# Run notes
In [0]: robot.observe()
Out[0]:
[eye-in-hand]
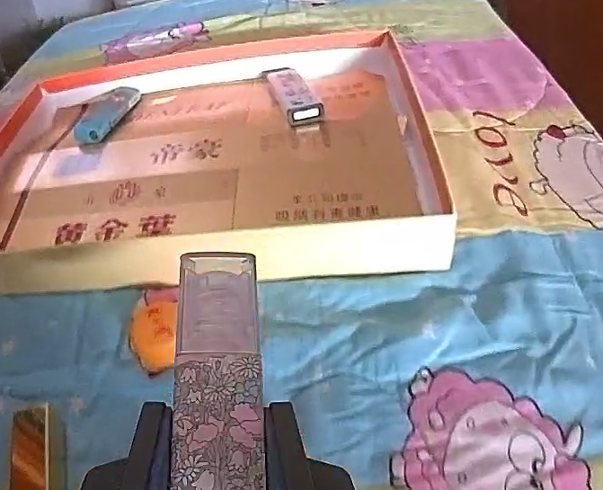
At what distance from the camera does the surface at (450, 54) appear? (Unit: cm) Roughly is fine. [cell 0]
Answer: approx. 44 cm
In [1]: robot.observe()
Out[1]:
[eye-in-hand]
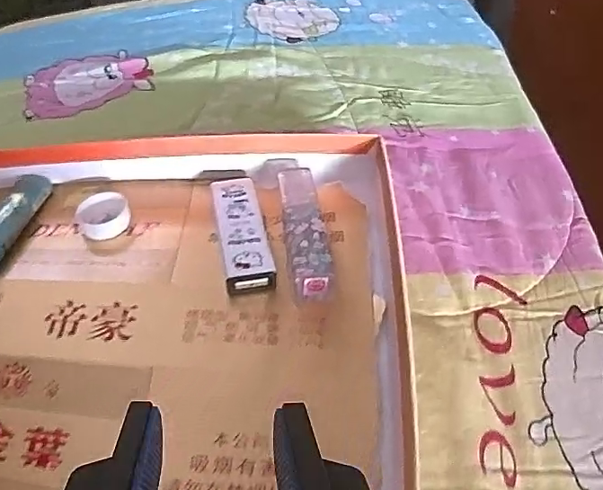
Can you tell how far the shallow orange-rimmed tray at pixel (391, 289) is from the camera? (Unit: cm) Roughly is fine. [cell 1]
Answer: approx. 26 cm
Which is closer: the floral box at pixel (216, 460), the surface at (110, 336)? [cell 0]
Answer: the floral box at pixel (216, 460)
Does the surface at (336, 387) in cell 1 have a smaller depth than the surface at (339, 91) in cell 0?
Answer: yes
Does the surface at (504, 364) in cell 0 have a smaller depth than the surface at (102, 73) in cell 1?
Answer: yes
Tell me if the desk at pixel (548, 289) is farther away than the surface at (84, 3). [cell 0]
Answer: no
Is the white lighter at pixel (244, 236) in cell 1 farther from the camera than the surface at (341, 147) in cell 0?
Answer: no
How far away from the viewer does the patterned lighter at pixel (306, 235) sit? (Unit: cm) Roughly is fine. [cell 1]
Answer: approx. 27 cm
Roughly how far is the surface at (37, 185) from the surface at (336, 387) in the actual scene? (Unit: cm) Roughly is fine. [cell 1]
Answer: approx. 22 cm
